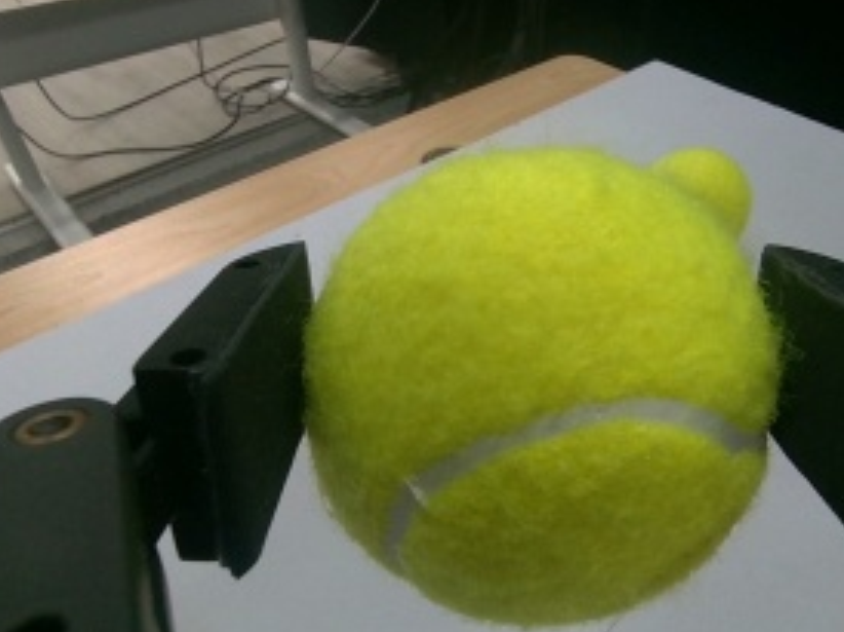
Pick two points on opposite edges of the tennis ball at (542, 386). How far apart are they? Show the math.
Actual span ≈ 6.6 cm
Opposite edges: (309, 386), (774, 386)
Apparent span = 774 - 309 = 465 px
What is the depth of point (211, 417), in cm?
7.5
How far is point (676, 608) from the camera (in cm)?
25.1
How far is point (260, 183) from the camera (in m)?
0.50
